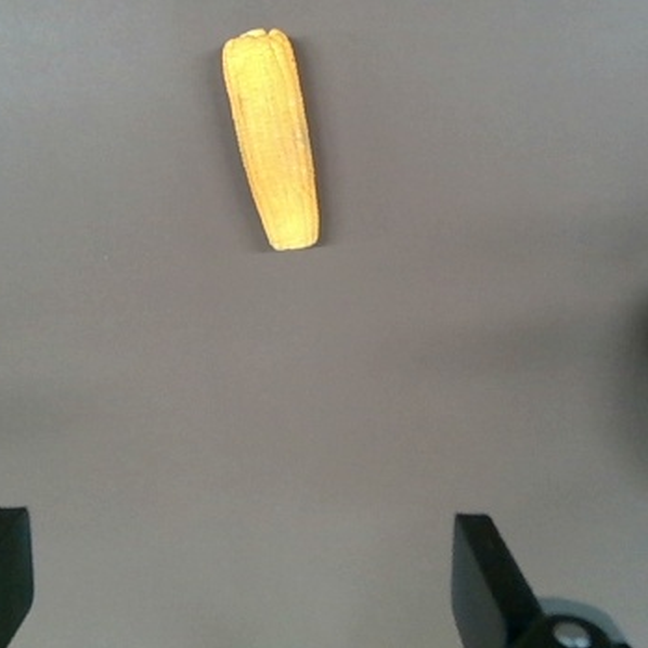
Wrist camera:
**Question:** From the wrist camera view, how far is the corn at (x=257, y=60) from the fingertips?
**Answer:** It measures 0.376 metres.

